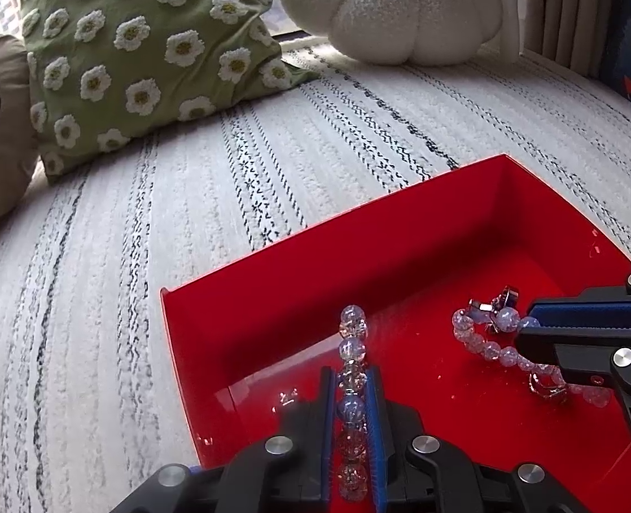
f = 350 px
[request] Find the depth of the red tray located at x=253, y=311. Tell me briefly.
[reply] Estimated at 17.5 centimetres.
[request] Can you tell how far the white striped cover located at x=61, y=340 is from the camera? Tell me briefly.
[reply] That's 21.0 centimetres.
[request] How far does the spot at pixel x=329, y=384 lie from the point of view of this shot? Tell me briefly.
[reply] It's roughly 10.6 centimetres from the lens.
